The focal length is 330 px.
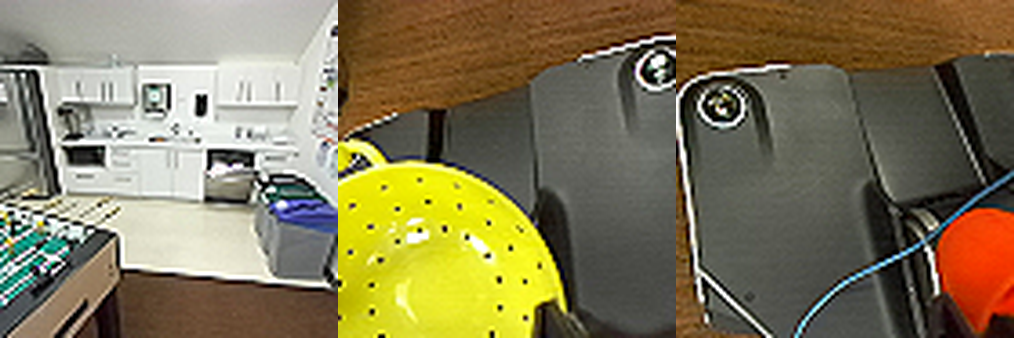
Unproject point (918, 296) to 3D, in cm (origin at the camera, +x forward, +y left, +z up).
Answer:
(36.2, -8.4, -14.5)

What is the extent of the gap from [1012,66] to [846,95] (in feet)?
1.061

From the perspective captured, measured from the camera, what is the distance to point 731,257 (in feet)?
1.291

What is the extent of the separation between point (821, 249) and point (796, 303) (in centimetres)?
6.5

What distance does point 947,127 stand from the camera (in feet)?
1.762

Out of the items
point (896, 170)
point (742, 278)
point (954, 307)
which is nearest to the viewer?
point (954, 307)

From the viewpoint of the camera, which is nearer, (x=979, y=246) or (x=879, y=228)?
(x=979, y=246)

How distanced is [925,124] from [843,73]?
15.8 centimetres

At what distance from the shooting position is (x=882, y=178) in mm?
484

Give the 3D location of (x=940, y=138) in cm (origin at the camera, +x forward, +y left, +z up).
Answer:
(52.7, -15.9, 5.1)

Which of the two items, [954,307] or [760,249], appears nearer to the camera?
[954,307]

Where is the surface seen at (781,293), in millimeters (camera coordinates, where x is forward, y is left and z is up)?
(386, 69, -140)

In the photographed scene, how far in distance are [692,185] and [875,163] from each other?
0.774 feet

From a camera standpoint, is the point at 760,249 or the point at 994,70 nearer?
the point at 760,249

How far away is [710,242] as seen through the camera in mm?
397

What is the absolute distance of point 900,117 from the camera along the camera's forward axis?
0.531 meters

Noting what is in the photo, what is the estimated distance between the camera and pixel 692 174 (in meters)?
0.416

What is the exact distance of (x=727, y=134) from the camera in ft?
1.424

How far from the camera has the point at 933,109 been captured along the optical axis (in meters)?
0.547

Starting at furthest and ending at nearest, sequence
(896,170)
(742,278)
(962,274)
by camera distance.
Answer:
(896,170) > (742,278) > (962,274)

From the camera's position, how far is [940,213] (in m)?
0.352

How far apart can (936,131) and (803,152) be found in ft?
0.750

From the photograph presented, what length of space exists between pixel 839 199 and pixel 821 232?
0.152 ft
